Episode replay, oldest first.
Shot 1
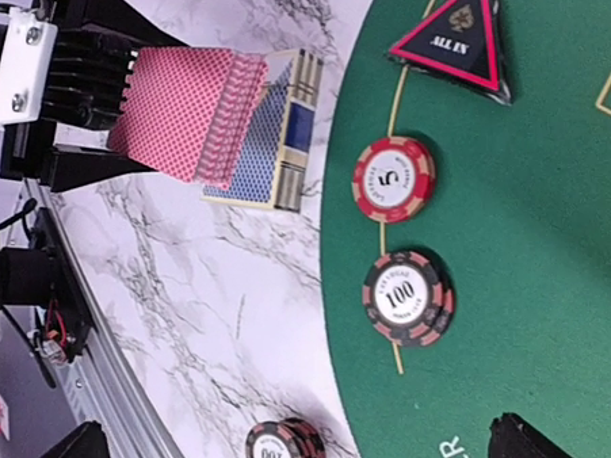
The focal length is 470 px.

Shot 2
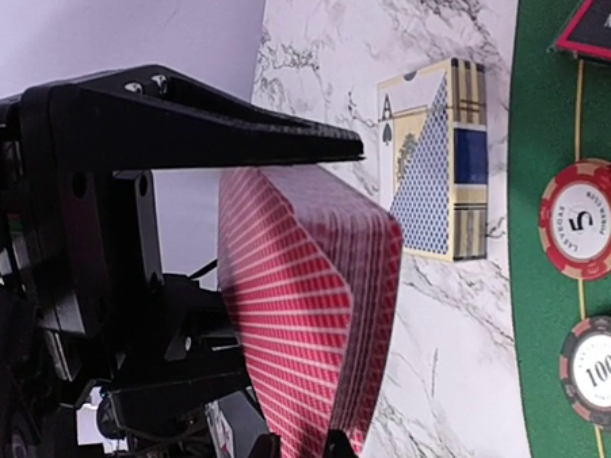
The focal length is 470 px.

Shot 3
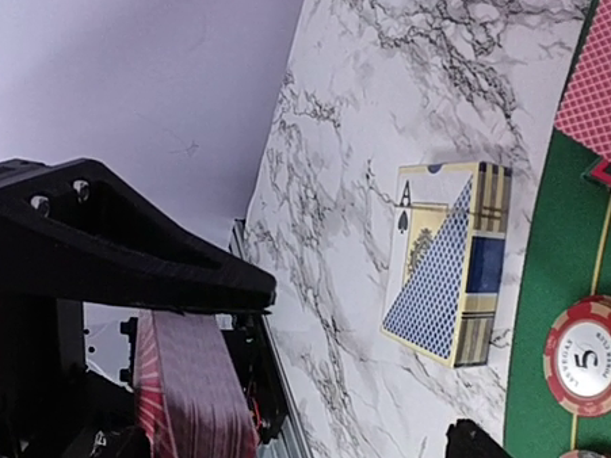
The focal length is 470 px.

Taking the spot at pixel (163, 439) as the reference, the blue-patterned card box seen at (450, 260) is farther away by 0.122 m.
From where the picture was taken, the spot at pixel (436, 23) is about 0.251 m away.
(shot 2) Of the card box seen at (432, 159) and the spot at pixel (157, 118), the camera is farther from the card box seen at (432, 159).
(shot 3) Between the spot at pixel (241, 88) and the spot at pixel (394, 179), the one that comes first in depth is the spot at pixel (394, 179).
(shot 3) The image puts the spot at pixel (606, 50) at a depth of 0.134 m.
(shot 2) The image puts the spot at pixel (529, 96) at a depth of 0.172 m.
